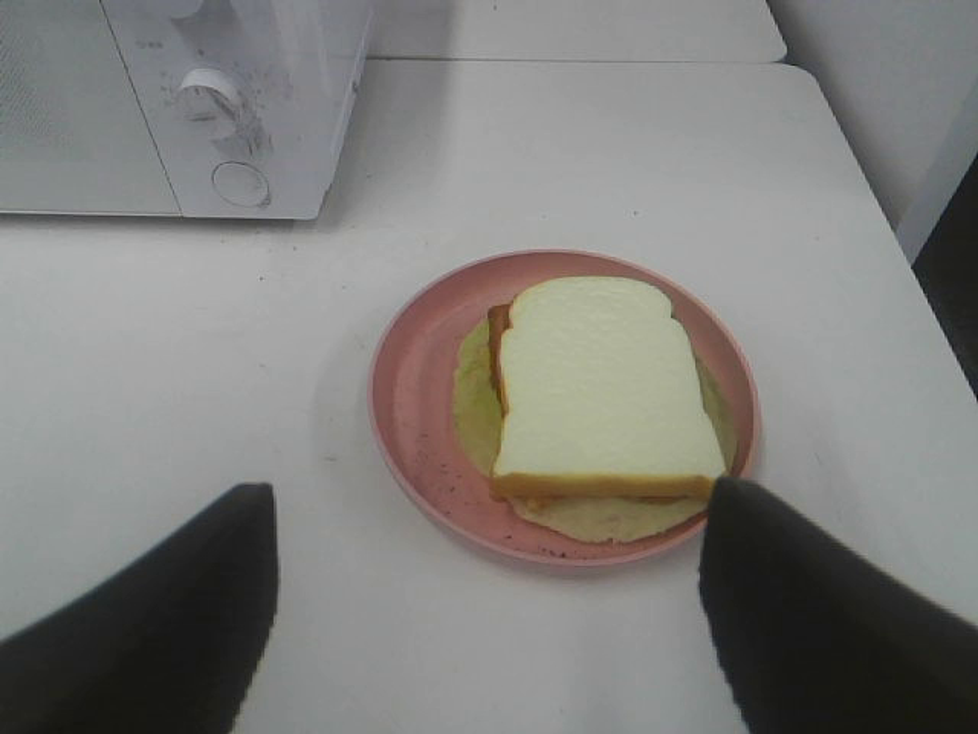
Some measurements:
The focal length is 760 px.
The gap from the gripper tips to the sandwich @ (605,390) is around 27 centimetres.
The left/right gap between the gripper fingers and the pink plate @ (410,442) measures 4 centimetres left.
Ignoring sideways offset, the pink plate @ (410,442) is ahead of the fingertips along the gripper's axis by 27 centimetres.
